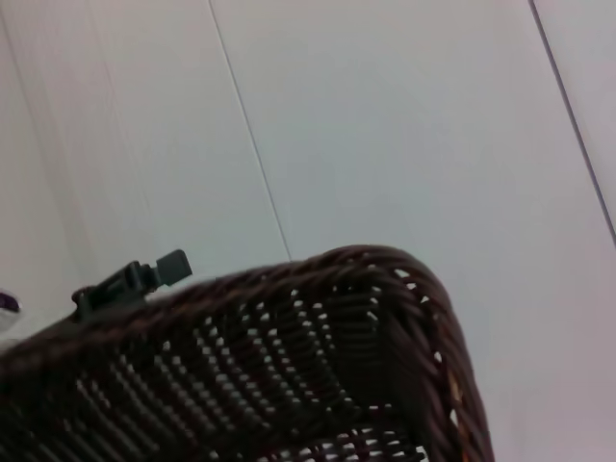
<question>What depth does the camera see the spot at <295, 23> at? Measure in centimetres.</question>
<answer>58.3 centimetres</answer>
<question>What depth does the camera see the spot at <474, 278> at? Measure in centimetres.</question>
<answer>50.3 centimetres</answer>
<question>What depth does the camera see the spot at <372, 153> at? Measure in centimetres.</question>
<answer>54.9 centimetres</answer>
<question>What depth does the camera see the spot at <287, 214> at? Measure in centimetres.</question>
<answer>63.4 centimetres</answer>
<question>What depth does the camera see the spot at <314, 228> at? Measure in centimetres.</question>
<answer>61.5 centimetres</answer>
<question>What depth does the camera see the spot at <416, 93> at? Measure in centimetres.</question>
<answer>50.7 centimetres</answer>
